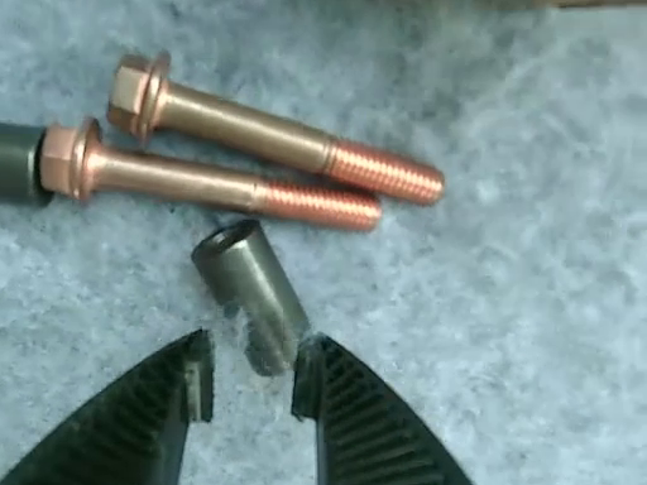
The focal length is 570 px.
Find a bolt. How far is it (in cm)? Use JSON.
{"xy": [145, 101], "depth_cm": 11.4}
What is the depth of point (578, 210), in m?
0.136
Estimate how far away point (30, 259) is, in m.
0.141
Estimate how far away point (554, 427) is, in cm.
15.8
